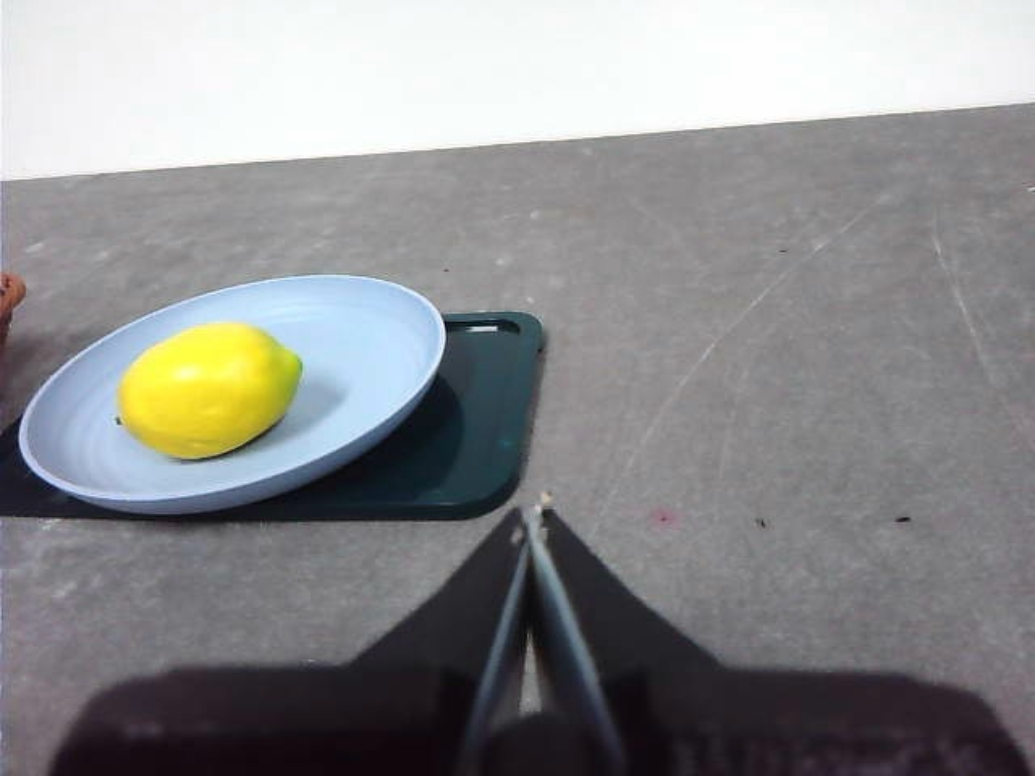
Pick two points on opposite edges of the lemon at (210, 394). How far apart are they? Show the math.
Real span ≈ 5.8 cm
Edge pixels: (180, 332), (238, 449)
Apparent span = √((238 − 180)² + (449 − 332)²) = 131 px
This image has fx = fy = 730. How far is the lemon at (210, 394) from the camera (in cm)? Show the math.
Depth = focal length × real span ÷ apparent span = 730 × 5.8 ÷ 131 = 32.3 cm
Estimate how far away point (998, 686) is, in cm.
22.0
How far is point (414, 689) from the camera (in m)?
0.056
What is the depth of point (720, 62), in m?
0.676
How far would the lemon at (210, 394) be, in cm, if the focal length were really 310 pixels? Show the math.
Depth = focal length × real span ÷ apparent span = 310 × 5.8 ÷ 131 = 13.7 cm
